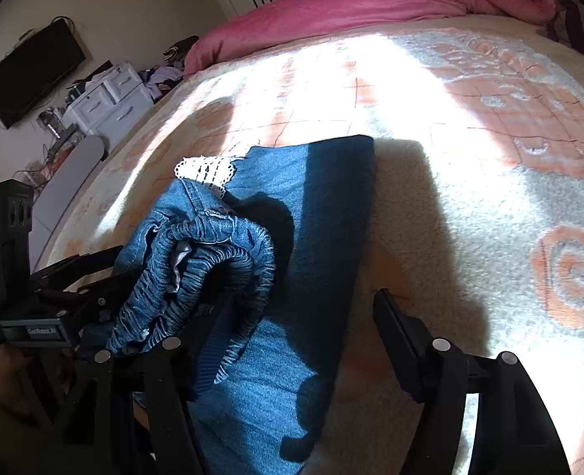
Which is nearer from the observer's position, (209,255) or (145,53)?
(209,255)

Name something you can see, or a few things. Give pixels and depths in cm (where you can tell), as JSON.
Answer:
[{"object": "gathered elastic waistband", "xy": [205, 266], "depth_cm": 11.8}, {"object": "pants", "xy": [303, 225], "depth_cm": 15.1}, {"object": "wall television", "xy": [32, 68]}]

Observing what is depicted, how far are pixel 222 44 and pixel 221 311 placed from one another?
98.5 centimetres

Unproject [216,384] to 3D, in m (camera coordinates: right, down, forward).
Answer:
(-0.042, 0.081, 0.117)

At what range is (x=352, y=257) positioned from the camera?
13.0 cm

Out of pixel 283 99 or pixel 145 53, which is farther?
pixel 145 53

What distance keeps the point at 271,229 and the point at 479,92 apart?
0.868ft

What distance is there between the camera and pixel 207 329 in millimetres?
84

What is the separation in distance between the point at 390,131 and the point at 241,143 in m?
0.170

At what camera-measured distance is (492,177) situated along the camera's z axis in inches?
5.02

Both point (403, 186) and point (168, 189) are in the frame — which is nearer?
point (403, 186)

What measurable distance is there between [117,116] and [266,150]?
5.418ft

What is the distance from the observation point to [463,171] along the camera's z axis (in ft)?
0.462

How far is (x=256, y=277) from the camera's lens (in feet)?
0.406

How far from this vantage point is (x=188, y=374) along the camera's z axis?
2.55 inches

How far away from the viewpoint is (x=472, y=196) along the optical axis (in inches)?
5.03

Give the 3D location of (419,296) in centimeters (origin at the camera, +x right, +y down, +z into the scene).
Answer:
(6.2, 2.9, 11.1)

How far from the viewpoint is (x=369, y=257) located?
0.448 feet
